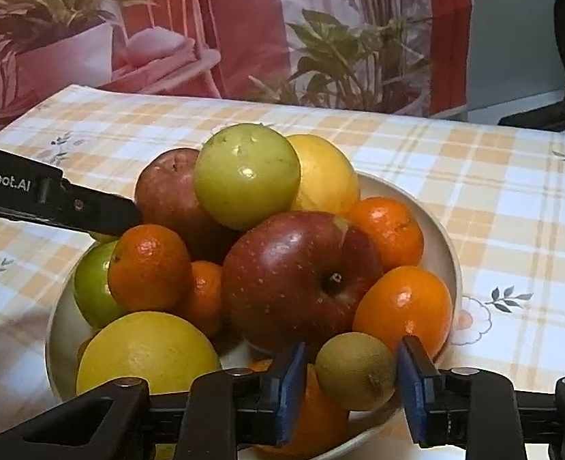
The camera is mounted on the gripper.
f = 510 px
How far off is the point at (304, 319) from the point at (314, 54) in inches? Round it. Just the number. -> 27
the point at (314, 54) further from lens than the point at (417, 364) -> Yes
What distance separates the point at (44, 192) from the camera in inches? Round it. Just the number. -> 7
Need the farther of the point at (57, 450) and the point at (304, 319) from the camera. -> point at (304, 319)
Which is nearer in depth, the point at (156, 130) or the point at (193, 448)? -> point at (193, 448)
